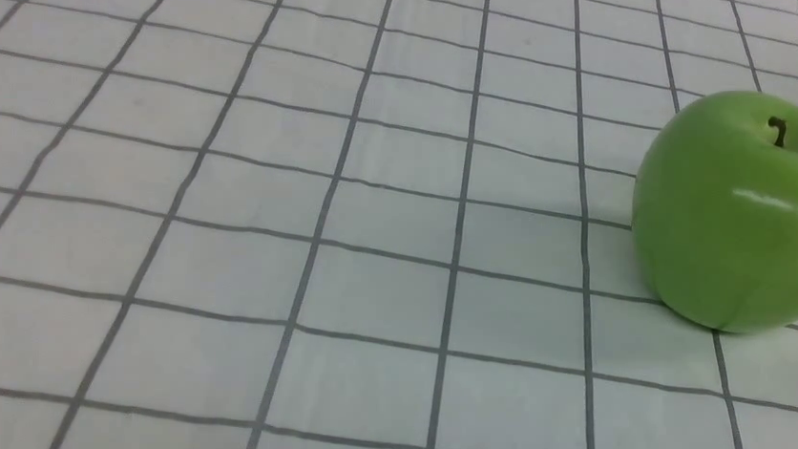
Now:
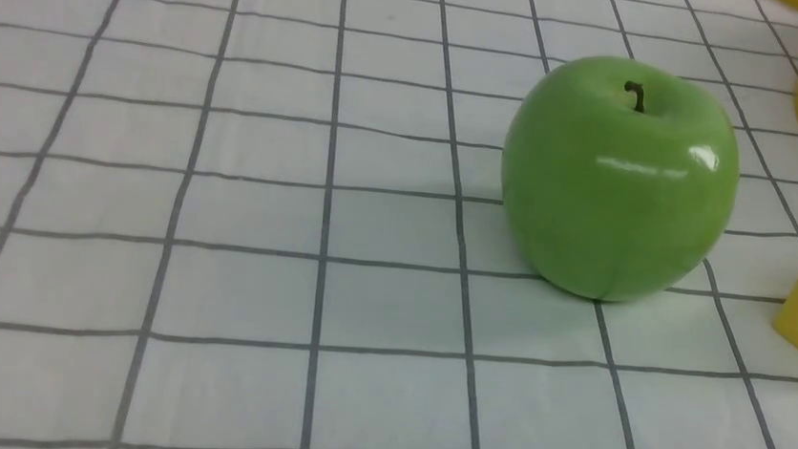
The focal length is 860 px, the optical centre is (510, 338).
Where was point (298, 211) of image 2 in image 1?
[433, 221]
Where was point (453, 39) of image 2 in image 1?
[586, 66]
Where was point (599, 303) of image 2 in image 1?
[718, 333]
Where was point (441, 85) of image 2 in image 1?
[572, 110]
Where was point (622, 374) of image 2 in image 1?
[738, 405]
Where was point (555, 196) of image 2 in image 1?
[687, 224]
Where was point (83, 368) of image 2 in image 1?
[233, 351]
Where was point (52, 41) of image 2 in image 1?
[217, 45]
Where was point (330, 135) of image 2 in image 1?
[466, 151]
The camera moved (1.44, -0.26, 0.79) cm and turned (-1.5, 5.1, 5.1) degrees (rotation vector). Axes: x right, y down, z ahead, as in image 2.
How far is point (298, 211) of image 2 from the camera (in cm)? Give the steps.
Match in image 1: (433, 221)
Lens distortion: small
Corrected for the turn = (433, 221) rotated by (1.5, -5.1, -5.1) degrees = (343, 207)
Disparity in x = 343 − 298 = 45 px
Pixels from centre = 343 − 510 = -167 px
Depth = (focal length × move right − pixels from centre × move ahead) / disparity = (860 × 1.44 − (-167) × 0.79) / 45 = (1238.4 − (-131.93)) / 45 = 1370.33 / 45 = 30.5 cm
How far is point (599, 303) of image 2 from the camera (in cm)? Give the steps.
Match in image 1: (718, 333)
Lens distortion: small
Corrected for the turn = (718, 333) rotated by (1.5, -5.1, -5.1) degrees = (636, 296)
Disparity in x = 636 − 599 = 37 px
Pixels from centre = 636 − 510 = 126 px
Depth = (focal length × move right − pixels from centre × move ahead) / disparity = (860 × 1.44 − 126 × 0.79) / 37 = (1238.4 − 99.54) / 37 = 1138.86 / 37 = 30.8 cm
